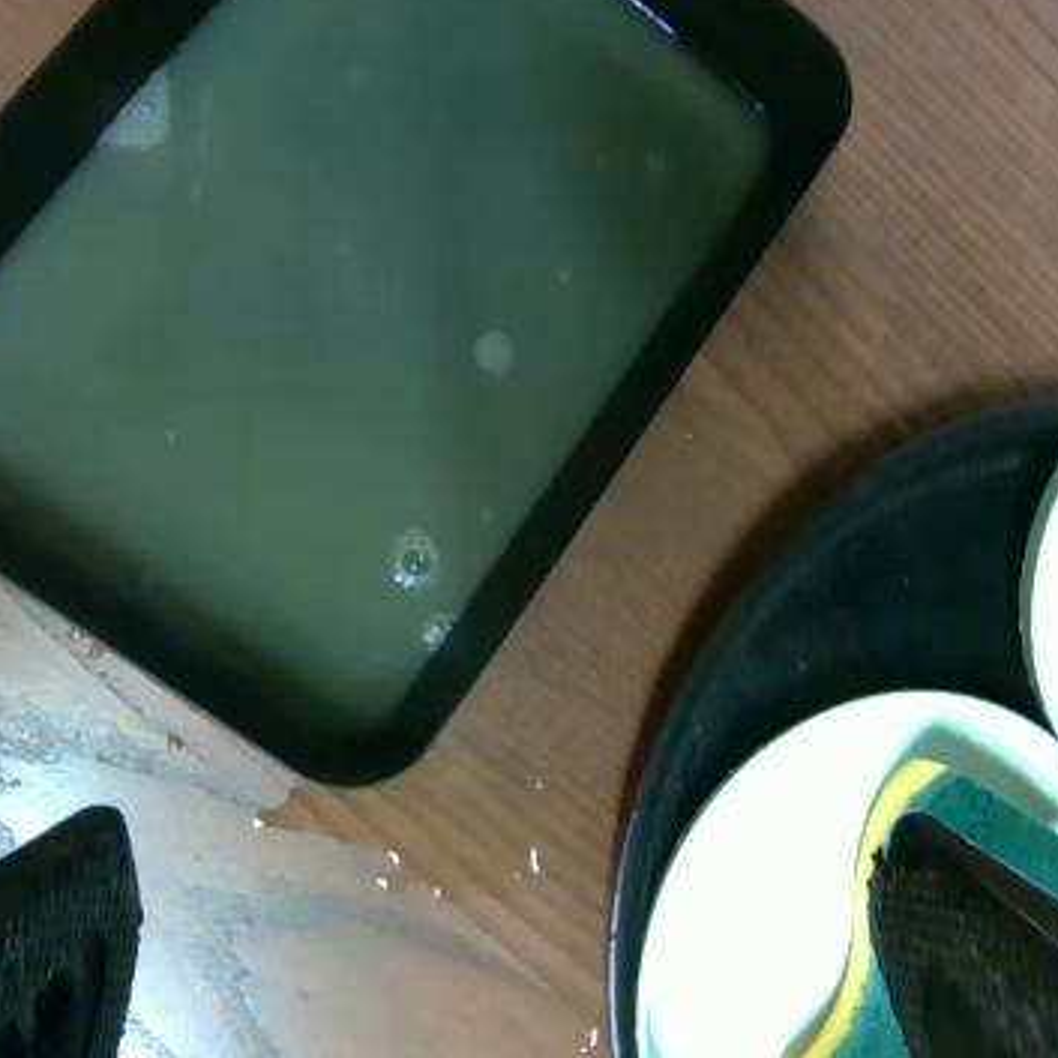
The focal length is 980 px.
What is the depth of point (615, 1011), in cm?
29.5
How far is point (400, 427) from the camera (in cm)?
30.2
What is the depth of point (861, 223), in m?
0.340
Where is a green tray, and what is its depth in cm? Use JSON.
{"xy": [325, 340], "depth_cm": 29.9}
